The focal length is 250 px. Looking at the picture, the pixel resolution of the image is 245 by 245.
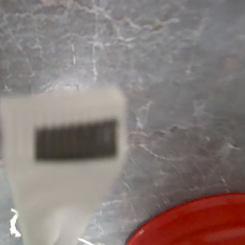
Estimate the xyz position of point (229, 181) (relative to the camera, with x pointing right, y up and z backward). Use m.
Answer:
(0.048, -0.027, -0.144)

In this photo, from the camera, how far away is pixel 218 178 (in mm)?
140

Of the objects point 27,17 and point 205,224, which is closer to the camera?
point 27,17

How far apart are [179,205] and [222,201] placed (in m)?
0.019

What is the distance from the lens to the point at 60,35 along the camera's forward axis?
0.241 ft

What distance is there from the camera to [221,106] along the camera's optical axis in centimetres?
11.1

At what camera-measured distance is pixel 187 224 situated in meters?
0.139

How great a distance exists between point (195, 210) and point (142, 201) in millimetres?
26

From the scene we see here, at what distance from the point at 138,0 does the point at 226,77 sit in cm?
4.4

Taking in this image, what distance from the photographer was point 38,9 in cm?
6.7

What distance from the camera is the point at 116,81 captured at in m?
0.089

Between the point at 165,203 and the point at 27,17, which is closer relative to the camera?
the point at 27,17

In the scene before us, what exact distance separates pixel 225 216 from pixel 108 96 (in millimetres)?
87

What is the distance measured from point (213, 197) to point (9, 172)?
4.10 inches

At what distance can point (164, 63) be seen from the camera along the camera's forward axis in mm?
91

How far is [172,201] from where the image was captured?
0.142 meters

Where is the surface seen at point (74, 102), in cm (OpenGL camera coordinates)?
(-1.8, 0.7, -8.9)

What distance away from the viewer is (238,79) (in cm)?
10.5

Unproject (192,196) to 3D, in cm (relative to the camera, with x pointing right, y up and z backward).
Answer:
(3.3, -3.6, -14.4)

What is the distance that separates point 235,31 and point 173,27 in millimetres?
20
